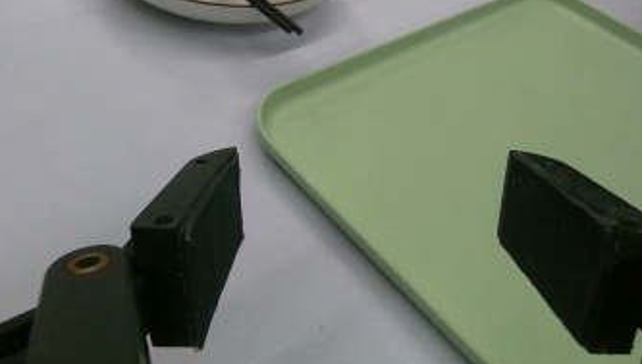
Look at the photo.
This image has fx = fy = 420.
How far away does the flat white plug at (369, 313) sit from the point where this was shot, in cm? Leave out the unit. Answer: Not visible.
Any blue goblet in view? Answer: No.
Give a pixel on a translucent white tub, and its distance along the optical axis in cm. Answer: Not in frame.
Straight-line distance, the spot at pixel (309, 266) to the tray at (540, 103), in cm? Leave out the unit. Answer: 22.0
